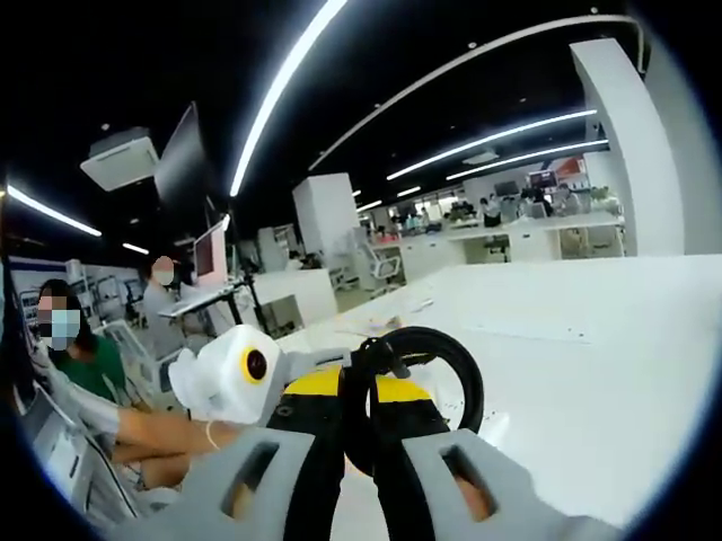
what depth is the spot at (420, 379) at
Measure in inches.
14.0 in

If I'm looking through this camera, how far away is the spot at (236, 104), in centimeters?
203.0 cm

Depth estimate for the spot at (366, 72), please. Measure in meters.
2.086 m

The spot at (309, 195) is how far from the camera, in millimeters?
4758 mm

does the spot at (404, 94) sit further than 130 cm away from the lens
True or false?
true

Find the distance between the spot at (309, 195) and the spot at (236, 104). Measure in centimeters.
278.7 cm

